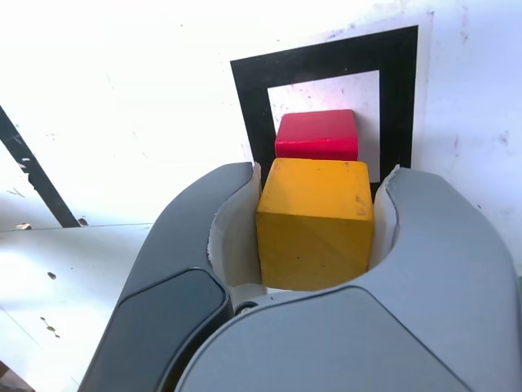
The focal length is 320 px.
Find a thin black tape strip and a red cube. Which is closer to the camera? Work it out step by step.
Thin black tape strip: pixel (32, 175), depth: about 25.5 cm
Red cube: pixel (317, 135), depth: about 16.1 cm
Comparison: 16.1 < 25.5
Closer: red cube
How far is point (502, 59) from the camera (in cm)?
15.7
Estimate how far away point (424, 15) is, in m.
0.152
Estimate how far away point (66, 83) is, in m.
0.204
